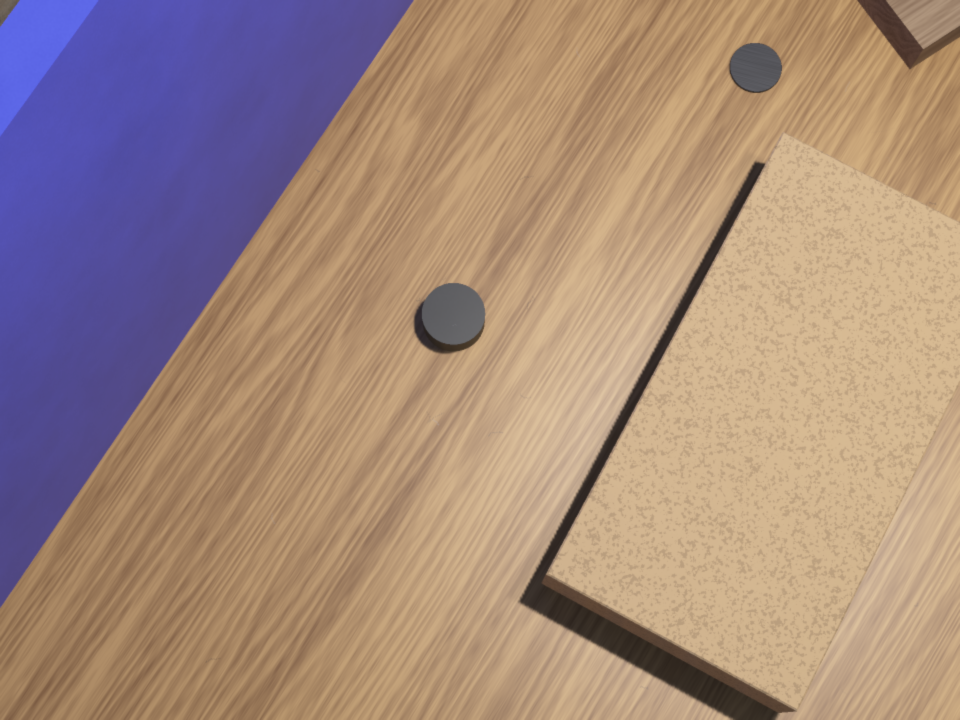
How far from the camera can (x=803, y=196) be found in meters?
0.800

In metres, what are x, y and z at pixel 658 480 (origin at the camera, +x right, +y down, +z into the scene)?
(0.078, 0.053, 0.771)

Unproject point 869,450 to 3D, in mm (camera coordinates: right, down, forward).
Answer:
(172, 40, 775)

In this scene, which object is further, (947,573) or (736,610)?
(947,573)

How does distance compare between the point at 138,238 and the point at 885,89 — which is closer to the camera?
the point at 138,238

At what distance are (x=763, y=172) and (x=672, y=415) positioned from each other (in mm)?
121

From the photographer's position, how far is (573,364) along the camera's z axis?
82.9 cm

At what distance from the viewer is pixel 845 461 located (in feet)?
2.539

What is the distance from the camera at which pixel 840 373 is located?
0.782 metres

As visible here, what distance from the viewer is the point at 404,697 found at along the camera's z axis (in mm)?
796

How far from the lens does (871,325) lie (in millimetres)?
787

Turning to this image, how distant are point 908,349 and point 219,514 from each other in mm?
322

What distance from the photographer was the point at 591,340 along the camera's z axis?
83.2cm

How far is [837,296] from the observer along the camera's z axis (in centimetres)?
79.0

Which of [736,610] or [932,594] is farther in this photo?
[932,594]

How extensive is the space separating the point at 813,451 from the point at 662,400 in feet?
0.229

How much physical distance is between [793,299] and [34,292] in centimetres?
34.2
